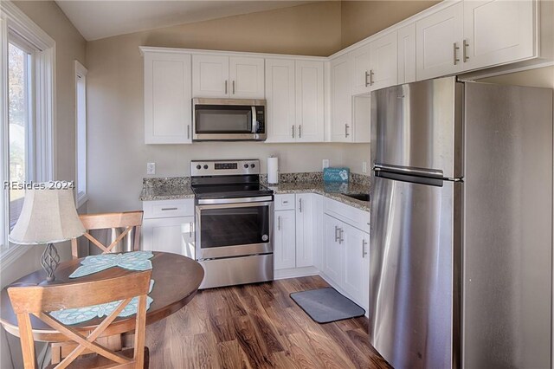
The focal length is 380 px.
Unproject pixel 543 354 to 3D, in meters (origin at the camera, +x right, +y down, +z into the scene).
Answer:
(1.45, 0.92, 2.06)

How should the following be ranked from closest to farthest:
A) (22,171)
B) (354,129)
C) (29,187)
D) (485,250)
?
(29,187) → (485,250) → (22,171) → (354,129)

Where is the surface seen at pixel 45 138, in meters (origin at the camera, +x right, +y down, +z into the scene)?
(-1.58, -0.32, 2.59)

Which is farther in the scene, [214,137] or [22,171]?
[214,137]

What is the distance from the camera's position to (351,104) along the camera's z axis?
364 cm

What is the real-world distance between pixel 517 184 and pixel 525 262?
1.36ft

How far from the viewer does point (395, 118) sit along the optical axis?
213 centimetres

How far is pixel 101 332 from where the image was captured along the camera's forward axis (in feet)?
4.25

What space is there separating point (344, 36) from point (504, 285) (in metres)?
3.32

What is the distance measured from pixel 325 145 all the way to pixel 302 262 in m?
1.44

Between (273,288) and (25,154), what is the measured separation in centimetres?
228

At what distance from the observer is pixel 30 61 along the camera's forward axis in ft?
8.05

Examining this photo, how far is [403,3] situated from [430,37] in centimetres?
100

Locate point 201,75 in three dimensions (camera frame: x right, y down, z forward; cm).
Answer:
(-74, -106, 369)

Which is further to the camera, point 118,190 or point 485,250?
point 118,190

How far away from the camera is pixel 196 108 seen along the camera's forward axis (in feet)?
11.8

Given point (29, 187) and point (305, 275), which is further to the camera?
point (305, 275)

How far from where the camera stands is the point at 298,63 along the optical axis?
157 inches

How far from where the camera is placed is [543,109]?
197 centimetres

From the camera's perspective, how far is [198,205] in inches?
136

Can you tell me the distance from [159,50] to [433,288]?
3.08 metres

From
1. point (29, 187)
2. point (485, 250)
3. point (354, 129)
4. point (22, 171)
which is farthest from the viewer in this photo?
point (354, 129)

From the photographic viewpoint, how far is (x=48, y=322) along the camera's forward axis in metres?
1.19
